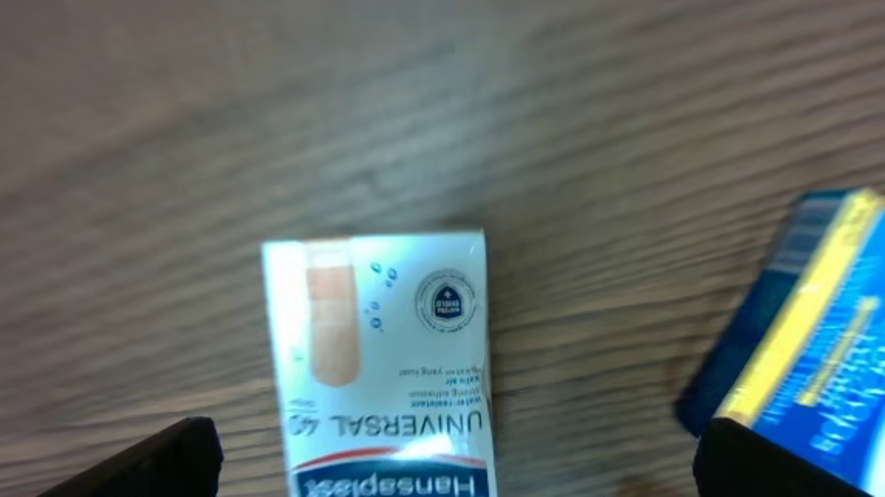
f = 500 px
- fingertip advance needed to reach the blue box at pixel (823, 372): 83 mm
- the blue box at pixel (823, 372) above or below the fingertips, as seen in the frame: above
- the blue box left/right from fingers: right: 141 mm
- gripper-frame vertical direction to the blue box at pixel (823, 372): down
